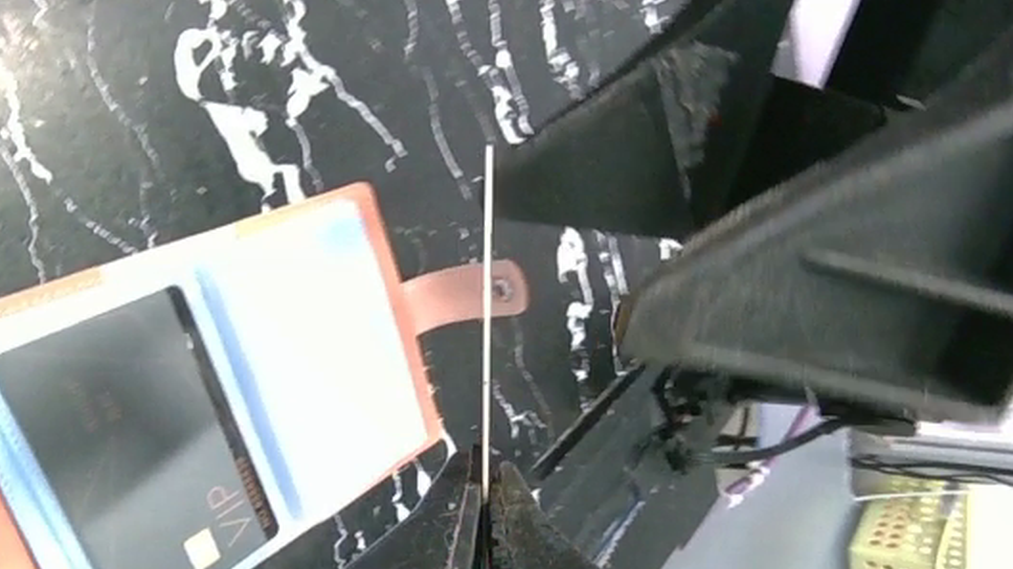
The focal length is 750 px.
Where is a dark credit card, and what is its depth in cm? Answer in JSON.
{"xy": [117, 405], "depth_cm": 20.1}
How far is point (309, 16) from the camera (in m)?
0.25
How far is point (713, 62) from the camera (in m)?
0.19
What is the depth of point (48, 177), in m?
0.19
